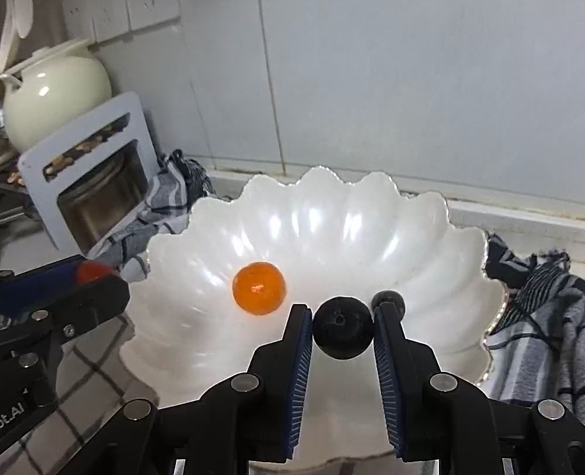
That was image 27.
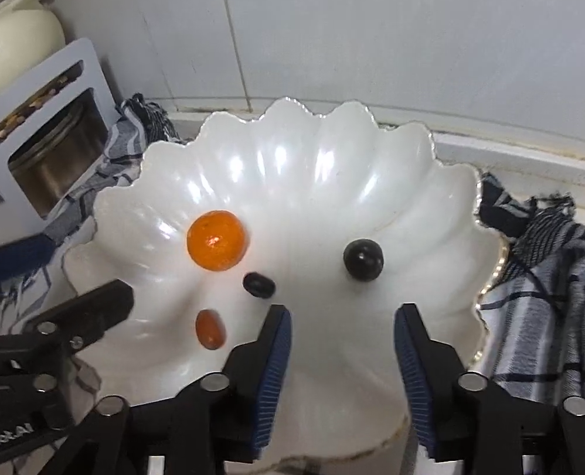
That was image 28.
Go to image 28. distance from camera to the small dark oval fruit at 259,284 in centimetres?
24.9
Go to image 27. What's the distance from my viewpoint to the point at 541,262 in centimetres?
27.9
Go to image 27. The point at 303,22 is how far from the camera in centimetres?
29.0
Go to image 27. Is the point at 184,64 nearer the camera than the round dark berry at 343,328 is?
No
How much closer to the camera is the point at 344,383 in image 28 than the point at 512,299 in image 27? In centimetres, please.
5.9
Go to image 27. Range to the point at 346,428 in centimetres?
21.0
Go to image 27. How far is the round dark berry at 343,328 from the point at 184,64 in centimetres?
38.0
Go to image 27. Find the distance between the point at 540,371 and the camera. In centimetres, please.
21.0
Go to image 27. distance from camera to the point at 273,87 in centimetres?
35.0
